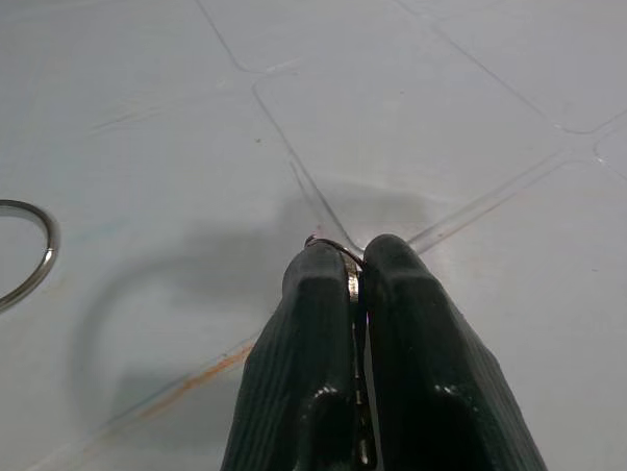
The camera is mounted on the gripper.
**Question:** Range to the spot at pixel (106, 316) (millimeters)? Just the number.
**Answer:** 112

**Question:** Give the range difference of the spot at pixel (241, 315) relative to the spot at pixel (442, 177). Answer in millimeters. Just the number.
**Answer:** -36

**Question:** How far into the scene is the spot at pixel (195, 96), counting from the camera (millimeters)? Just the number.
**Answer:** 175

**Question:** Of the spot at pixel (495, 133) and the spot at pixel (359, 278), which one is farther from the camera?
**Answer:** spot at pixel (495, 133)

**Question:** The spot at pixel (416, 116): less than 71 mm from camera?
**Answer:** Nope.

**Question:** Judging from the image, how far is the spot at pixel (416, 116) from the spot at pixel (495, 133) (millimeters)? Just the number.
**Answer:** 32

